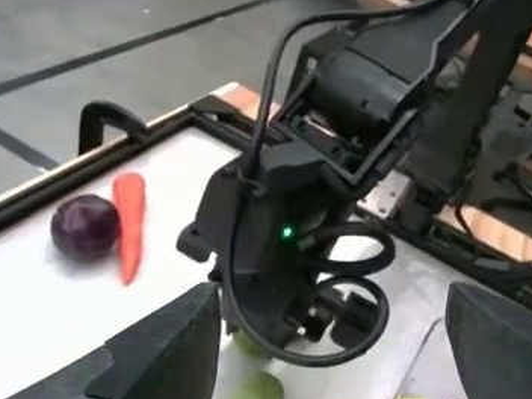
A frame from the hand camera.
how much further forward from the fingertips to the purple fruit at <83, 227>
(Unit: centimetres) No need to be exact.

35cm more.

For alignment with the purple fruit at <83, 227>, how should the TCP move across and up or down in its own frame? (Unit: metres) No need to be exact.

It's 0.21m to the left and 0.11m down.

